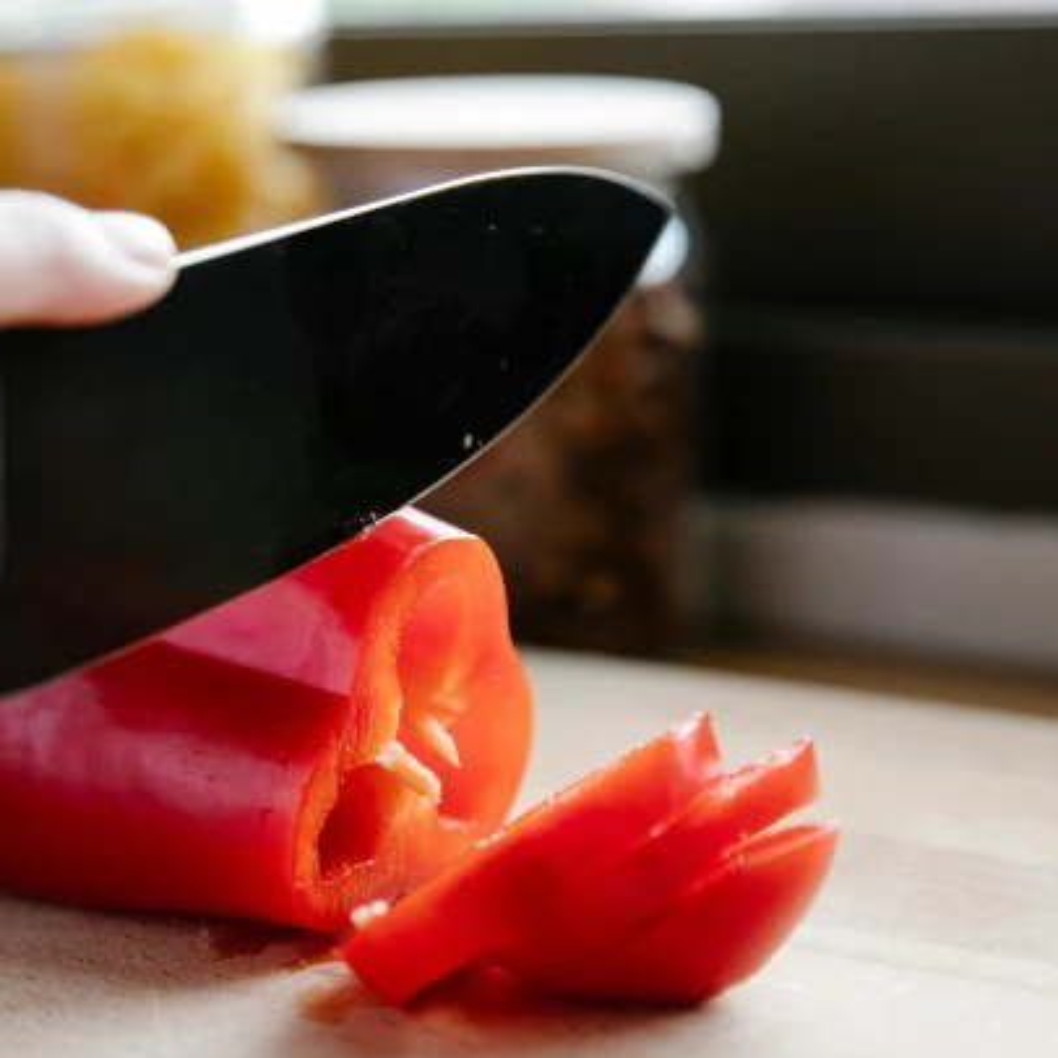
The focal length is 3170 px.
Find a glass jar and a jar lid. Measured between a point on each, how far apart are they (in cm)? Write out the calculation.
Glass jar: at (616, 400), depth ≈ 68.7 cm
Jar lid: at (512, 118), depth ≈ 67.2 cm
Difference across the image ≈ 6.3 cm
Depth difference = 68.7 - 67.2 = 1.5 cm
Total distance = √(difference across the image² + depth difference²) = √(6.3² + 1.5²) = 6.5 cm
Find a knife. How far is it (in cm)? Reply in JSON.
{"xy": [241, 402], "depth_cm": 50.3}
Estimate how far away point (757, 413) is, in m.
0.750
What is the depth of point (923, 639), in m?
0.735
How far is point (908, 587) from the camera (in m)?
0.735
